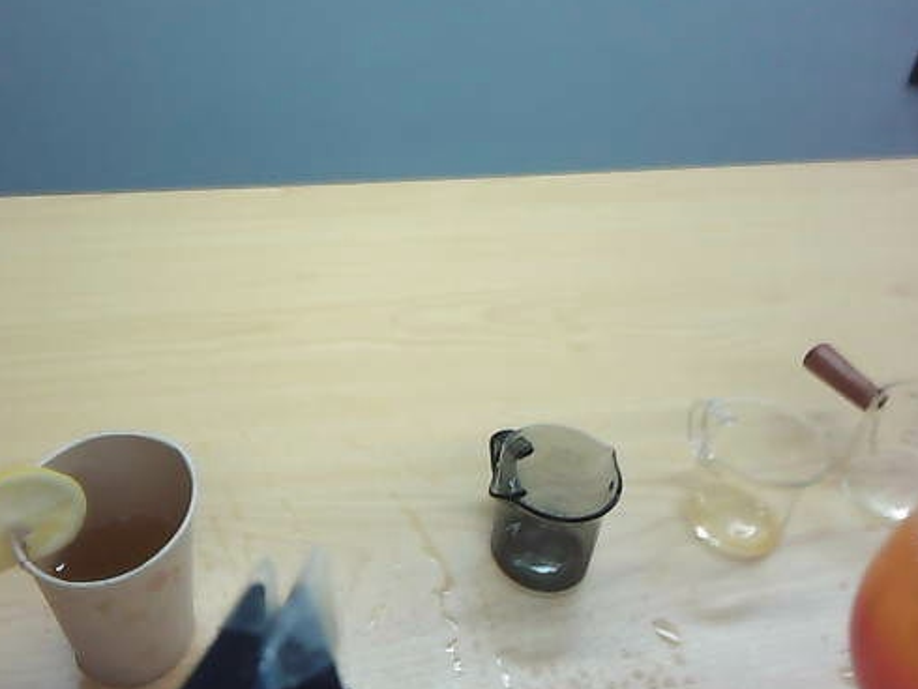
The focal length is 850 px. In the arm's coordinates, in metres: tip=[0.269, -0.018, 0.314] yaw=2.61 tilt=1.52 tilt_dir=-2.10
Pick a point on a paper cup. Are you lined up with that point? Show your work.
Paper cup: at (132, 579)
Where the gripper would land if lowered straight down: below the picture
Error right in the picture ≈ -0.082 m
Error up in the picture ≈ 0.151 m
Picture right, in the arm's axes = (cos(yaw), sin(yaw)) = (cos(2.61), sin(2.61)) = (-0.862, 0.507)
Picture up, in the arm's axes = (-sin(yaw), cos(yaw)) = (-0.507, -0.862)
Move = error right · picture right + error up · picture up = -0.082 · (-0.862, 0.507) + 0.151 · (-0.507, -0.862) = (-0.006, -0.172) m
New position = tip + move = (0.269, -0.018) + (-0.006, -0.172) = (0.263, -0.190) m
Length of the move = √((-0.006)² + (-0.172)²) = 0.172 m
Lined up (within 0.02 m)? 0.172 ≥ 0.02, so no
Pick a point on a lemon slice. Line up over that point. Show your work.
Lemon slice: at (10, 519)
Where the gripper would land if lowered straight down: below the picture
Error right in the picture ≈ -0.130 m
Error up in the picture ≈ 0.168 m
Picture right, in the arm's axes = (cos(yaw), sin(yaw)) = (cos(2.61), sin(2.61)) = (-0.862, 0.507)
Picture up, in the arm's axes = (-sin(yaw), cos(yaw)) = (-0.507, -0.862)
Move = error right · picture right + error up · picture up = -0.130 · (-0.862, 0.507) + 0.168 · (-0.507, -0.862) = (0.027, -0.211) m
New position = tip + move = (0.269, -0.018) + (0.027, -0.211) = (0.296, -0.229) m
Length of the move = √(0.027² + (-0.211)²) = 0.213 m
Already lined up (within 0.02 m)? 0.213 ≥ 0.02, so no
